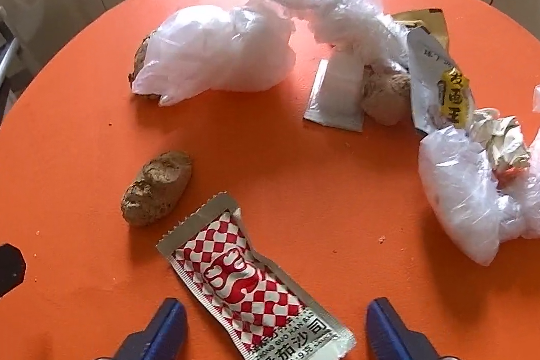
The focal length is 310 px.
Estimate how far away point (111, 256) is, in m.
0.124
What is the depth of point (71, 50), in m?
0.184
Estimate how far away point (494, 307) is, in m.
0.112
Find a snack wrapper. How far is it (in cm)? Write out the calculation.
Pixel: (287, 338)
Endpoints: (220, 323), (283, 272)
Span in the image = sqrt((283 - 220)**2 + (323 - 272)**2) = 81 px
Physical span ~ 3.1 cm
Distance = focal length * physical span / span in the image = 310 * 3.1 / 81 = 11.9 cm
